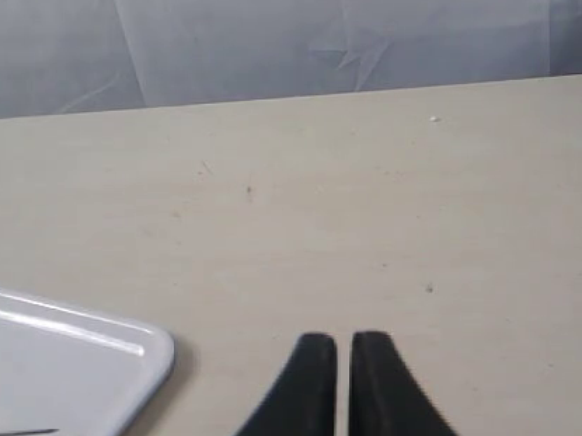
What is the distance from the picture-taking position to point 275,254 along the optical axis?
459 mm

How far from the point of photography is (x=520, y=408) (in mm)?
329

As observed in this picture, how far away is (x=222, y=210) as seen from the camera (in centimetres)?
51.3

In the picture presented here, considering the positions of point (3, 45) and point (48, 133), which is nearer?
point (48, 133)

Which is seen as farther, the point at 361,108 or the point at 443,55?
the point at 443,55

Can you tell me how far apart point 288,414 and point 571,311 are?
0.330 meters

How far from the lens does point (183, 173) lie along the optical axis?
1.872 ft

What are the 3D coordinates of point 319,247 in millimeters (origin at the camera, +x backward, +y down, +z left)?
(-459, 20, -19)

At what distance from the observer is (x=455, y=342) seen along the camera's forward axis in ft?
1.216

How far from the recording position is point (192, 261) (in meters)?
0.465

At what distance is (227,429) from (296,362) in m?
0.253

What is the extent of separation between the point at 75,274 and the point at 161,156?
0.535 feet

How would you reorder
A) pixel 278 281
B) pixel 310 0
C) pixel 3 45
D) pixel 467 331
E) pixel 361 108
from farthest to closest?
pixel 3 45 → pixel 310 0 → pixel 361 108 → pixel 278 281 → pixel 467 331

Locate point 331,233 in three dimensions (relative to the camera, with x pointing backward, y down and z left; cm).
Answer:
(-47.1, 1.1, -2.8)

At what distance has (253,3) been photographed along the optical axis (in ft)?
2.466

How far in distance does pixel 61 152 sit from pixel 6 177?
0.051 meters

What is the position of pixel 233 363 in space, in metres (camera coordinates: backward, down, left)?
(-0.379, 0.078, 0.031)

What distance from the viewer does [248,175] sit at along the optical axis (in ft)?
1.822

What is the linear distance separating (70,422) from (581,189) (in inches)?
14.09

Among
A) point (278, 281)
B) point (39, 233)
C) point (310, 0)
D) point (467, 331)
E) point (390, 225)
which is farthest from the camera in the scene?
point (310, 0)

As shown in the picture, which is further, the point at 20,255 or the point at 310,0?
the point at 310,0

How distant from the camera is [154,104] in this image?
32.88 inches
